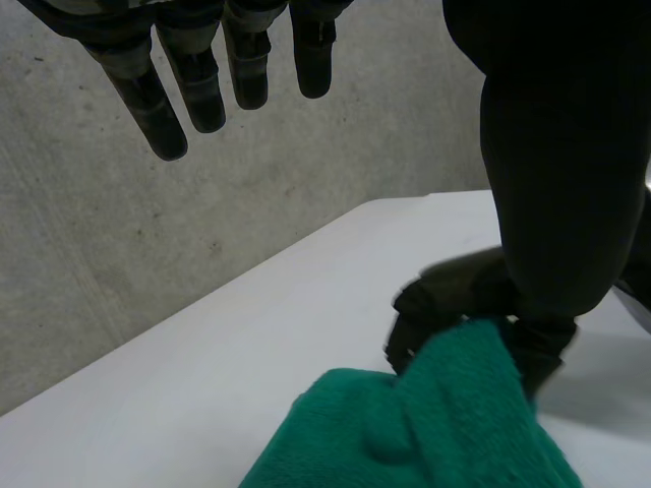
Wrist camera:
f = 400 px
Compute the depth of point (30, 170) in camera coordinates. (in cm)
54.6 centimeters
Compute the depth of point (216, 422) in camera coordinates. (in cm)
38.0 centimeters
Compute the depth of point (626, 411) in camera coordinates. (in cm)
26.6 centimeters
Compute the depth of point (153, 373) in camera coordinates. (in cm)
50.9 centimeters
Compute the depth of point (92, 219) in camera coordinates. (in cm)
60.1 centimeters
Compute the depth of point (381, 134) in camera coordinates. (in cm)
106.0 centimeters
